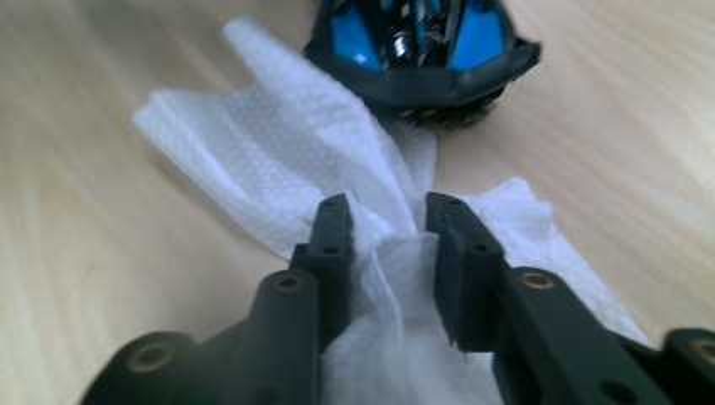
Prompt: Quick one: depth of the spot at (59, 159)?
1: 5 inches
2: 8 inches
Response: 1

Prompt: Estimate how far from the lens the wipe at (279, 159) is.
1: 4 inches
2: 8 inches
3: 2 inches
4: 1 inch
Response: 1

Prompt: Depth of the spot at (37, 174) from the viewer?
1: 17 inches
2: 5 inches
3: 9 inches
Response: 2

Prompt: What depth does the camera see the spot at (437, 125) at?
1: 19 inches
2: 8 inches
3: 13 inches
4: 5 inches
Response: 4

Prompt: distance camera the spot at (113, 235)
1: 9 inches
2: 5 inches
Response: 2

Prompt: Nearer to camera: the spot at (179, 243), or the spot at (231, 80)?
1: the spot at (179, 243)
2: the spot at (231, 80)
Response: 1

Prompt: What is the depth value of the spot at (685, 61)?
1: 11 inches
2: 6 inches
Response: 2

